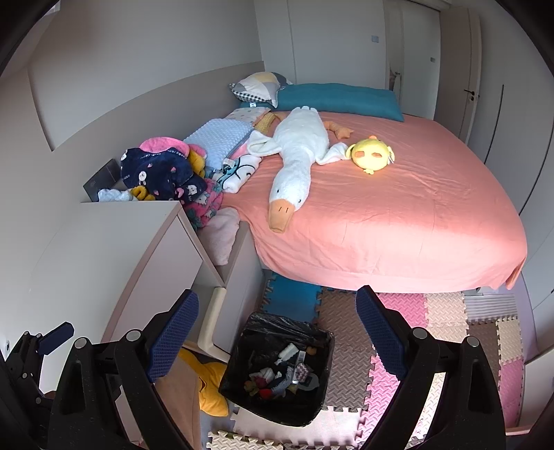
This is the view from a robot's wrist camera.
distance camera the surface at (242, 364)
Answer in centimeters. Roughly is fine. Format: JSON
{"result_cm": 71}

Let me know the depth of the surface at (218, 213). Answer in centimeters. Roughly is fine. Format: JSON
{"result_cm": 75}

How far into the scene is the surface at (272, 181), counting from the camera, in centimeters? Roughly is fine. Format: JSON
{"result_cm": 86}

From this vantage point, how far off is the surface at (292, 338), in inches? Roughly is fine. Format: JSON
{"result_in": 31}

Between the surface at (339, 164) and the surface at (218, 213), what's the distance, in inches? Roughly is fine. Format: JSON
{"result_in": 23}

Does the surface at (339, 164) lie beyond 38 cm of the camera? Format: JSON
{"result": true}

